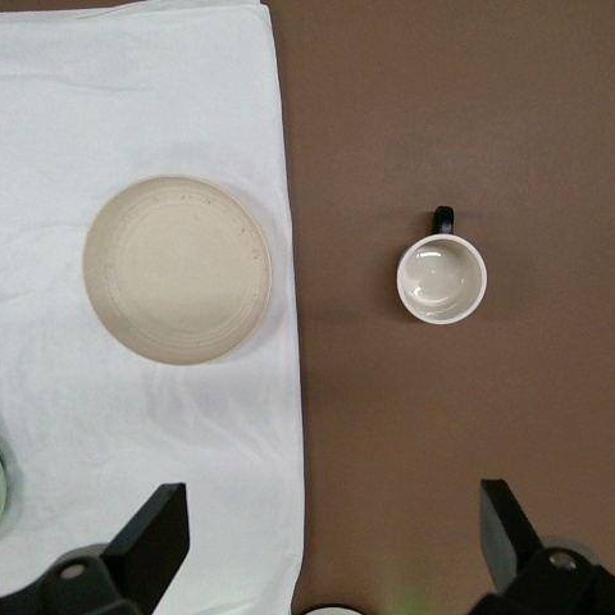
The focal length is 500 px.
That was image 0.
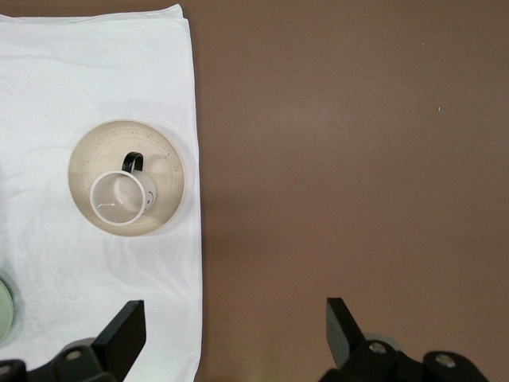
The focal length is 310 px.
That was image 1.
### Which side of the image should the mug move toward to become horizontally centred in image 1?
Right.

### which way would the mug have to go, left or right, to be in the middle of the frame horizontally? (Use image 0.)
Left.

